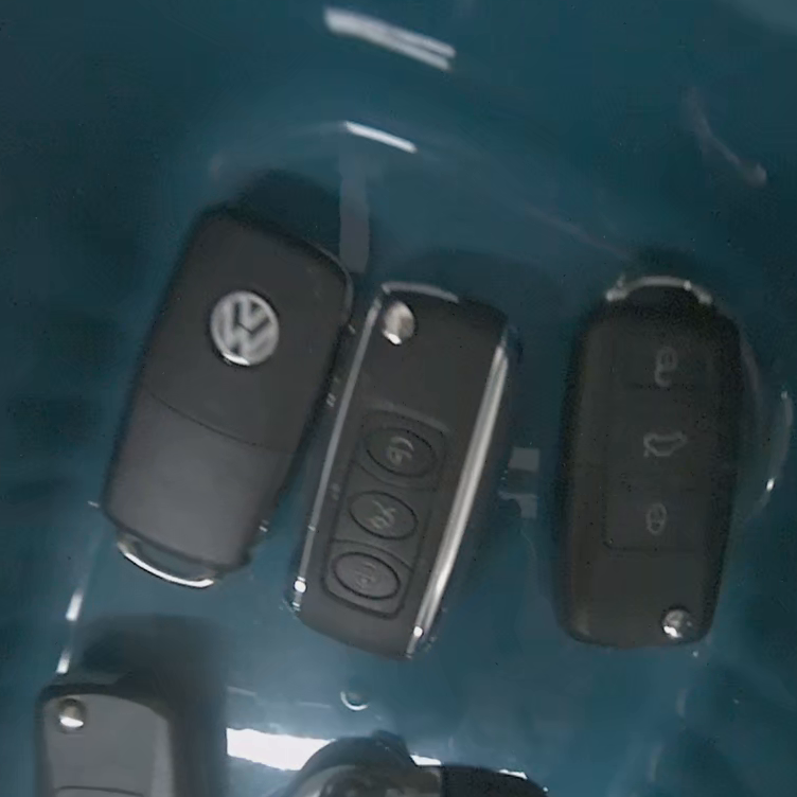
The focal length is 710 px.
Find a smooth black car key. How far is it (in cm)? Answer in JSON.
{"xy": [255, 306], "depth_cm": 13.3}
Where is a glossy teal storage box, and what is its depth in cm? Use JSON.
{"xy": [361, 23], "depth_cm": 11.2}
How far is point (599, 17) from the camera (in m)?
0.09
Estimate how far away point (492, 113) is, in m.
0.13
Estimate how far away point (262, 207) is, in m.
0.14
